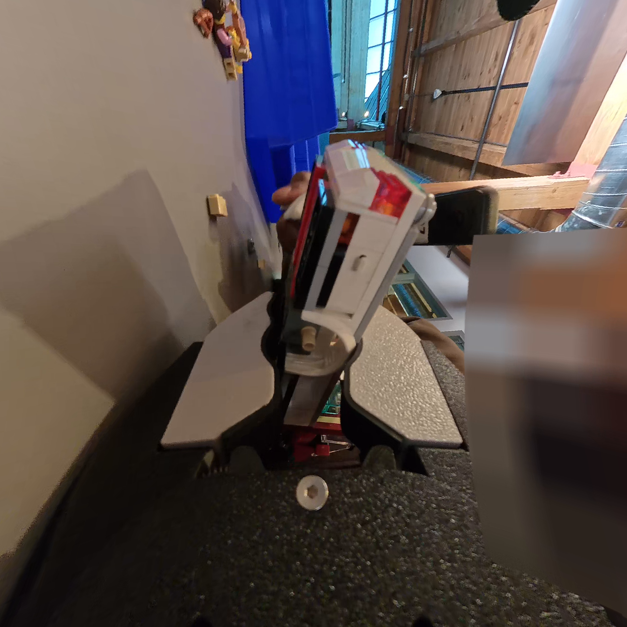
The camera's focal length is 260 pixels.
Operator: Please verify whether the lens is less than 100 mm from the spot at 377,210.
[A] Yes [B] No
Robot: A
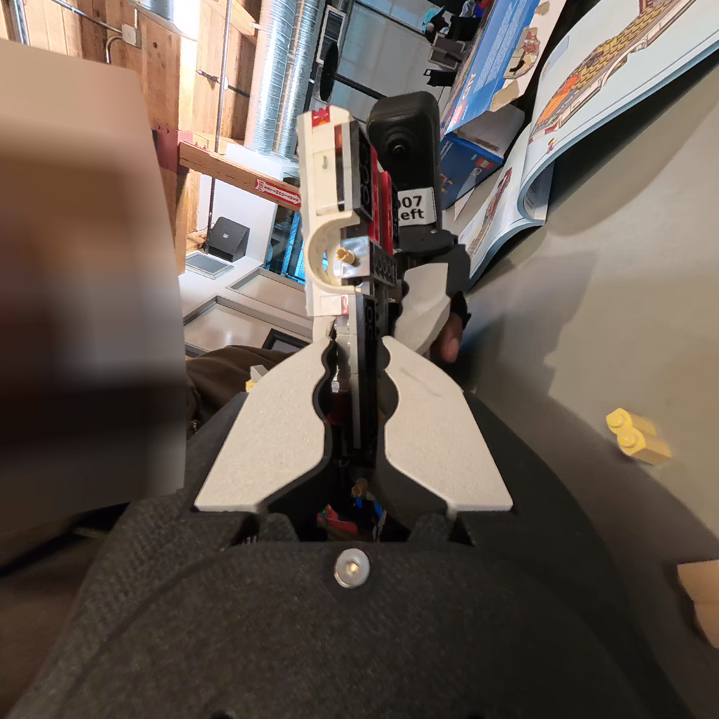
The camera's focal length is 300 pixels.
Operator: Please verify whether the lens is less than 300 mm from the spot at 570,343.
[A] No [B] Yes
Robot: B
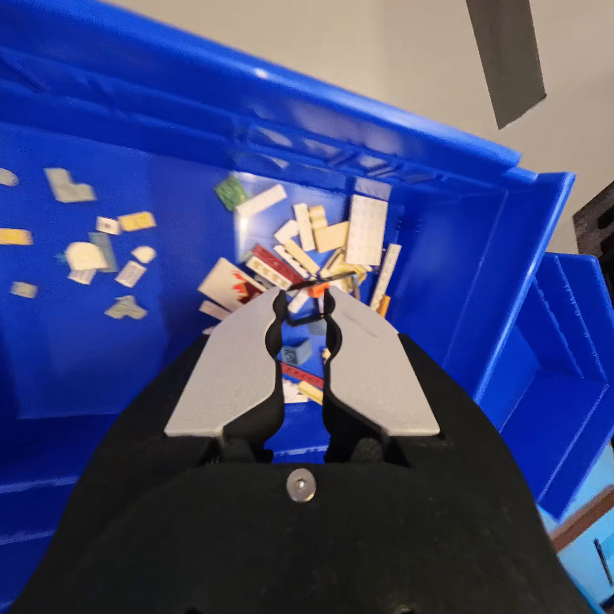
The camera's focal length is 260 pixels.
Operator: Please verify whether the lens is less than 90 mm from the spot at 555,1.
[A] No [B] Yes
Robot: A
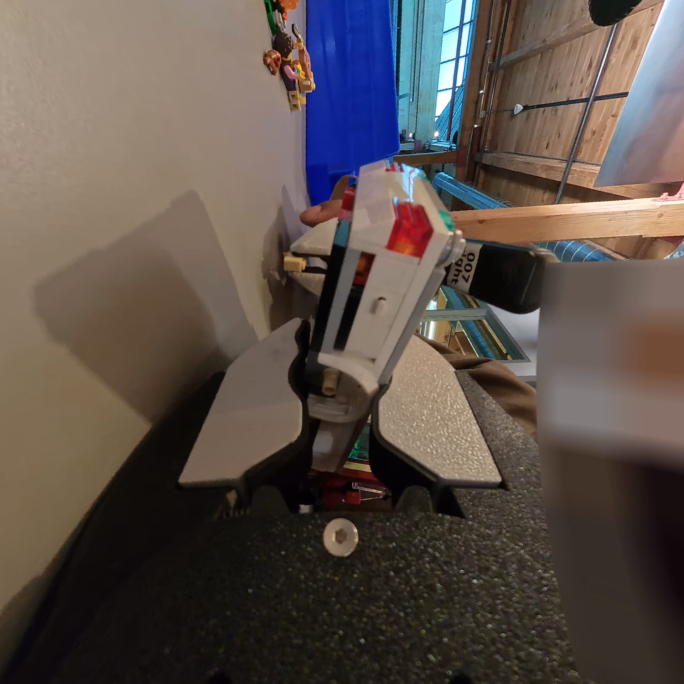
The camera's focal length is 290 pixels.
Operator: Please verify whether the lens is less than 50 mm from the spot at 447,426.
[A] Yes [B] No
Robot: B
